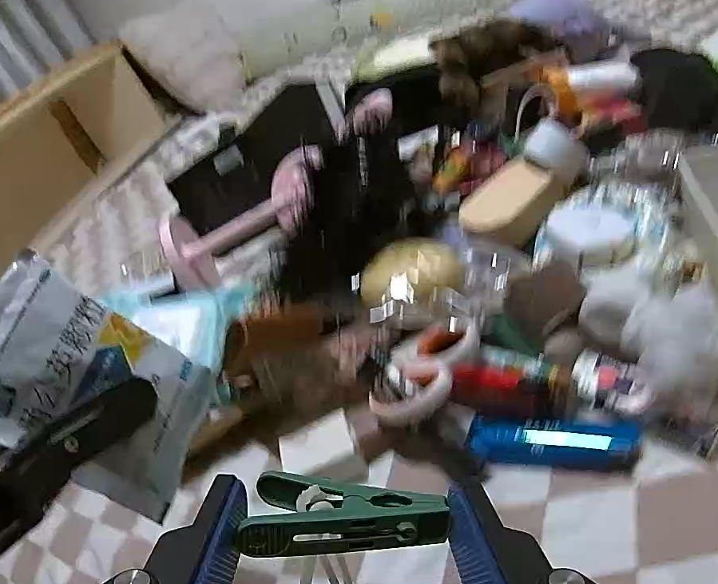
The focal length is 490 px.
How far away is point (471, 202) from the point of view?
32.1 cm

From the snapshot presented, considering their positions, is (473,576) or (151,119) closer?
(473,576)

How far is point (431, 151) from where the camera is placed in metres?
0.39

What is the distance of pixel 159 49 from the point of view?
1003 mm

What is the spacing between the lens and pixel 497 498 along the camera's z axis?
188 mm

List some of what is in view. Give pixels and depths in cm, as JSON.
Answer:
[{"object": "checkered bed", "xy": [624, 532], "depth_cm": 15.0}, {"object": "green clothespin", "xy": [344, 516], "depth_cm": 10.3}]

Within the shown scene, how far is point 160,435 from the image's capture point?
158 millimetres

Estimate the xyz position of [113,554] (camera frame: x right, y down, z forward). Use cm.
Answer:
(-14.6, 15.1, 23.4)

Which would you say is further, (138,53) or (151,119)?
(151,119)

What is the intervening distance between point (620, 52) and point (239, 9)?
1074mm

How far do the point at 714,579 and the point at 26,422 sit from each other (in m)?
0.24

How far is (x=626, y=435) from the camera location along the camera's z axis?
6.89 inches

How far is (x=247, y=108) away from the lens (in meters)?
0.99

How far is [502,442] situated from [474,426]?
0.02m

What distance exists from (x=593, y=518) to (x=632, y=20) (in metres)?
0.76

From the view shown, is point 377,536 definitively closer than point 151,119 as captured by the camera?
Yes

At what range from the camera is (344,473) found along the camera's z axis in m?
0.22

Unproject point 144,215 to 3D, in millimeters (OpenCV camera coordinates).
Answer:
(-339, -130, 729)
